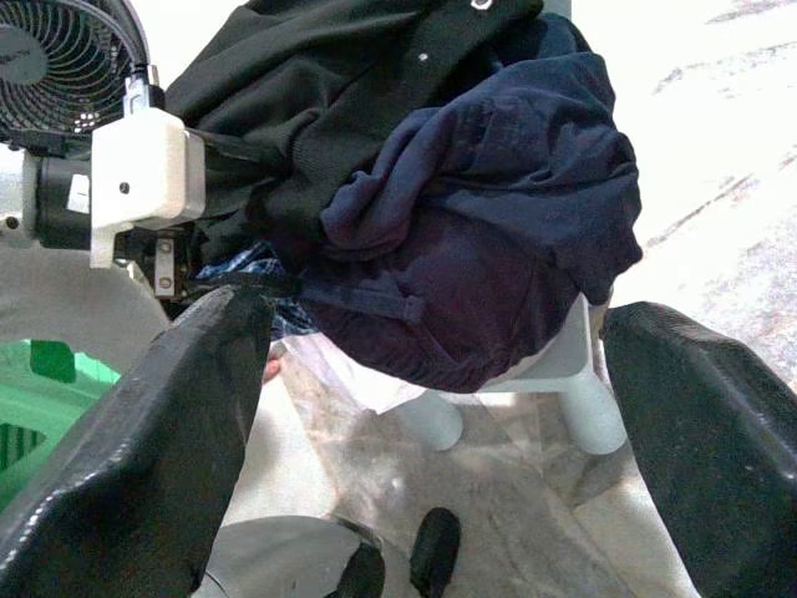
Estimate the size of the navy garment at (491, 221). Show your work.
Physical span ≈ 23.9 cm
Edges: (344, 349), (612, 117)
Apparent span = √((612 - 344)² + (349 - 117)²) = 354 px
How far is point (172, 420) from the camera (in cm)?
6.1
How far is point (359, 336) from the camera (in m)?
0.323
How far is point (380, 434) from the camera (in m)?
0.924
